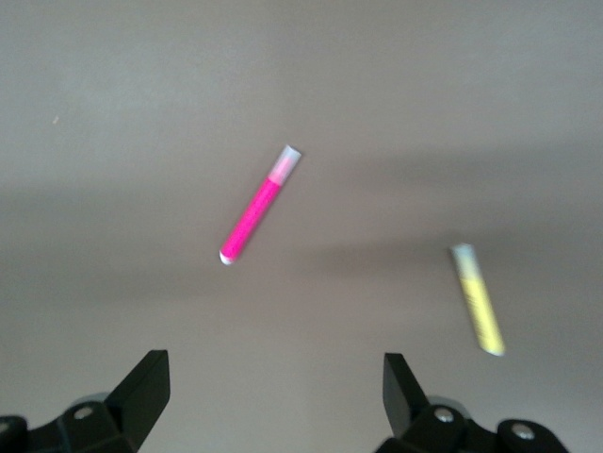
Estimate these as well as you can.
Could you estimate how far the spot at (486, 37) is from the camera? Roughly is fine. 32 cm
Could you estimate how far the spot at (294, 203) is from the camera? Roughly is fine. 36 cm
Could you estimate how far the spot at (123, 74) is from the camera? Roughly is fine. 33 cm
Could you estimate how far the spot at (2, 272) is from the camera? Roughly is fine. 39 cm
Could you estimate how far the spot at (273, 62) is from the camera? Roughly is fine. 33 cm
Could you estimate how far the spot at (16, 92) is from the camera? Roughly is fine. 34 cm
